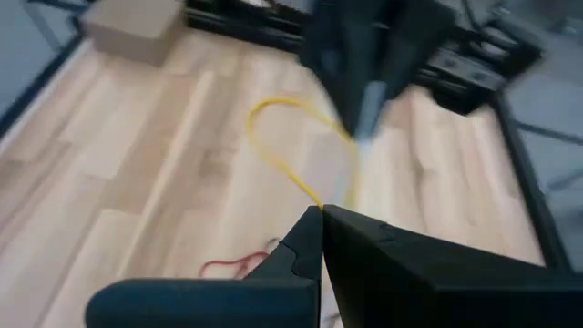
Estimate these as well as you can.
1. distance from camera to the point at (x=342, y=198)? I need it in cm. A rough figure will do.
around 40 cm
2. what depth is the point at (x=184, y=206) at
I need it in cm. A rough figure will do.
around 35 cm
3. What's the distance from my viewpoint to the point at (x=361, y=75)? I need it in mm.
around 129 mm
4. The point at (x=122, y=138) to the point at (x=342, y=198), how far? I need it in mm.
around 298 mm
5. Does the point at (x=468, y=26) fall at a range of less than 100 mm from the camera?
no
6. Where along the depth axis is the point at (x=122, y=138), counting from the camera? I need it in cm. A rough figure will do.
around 38 cm
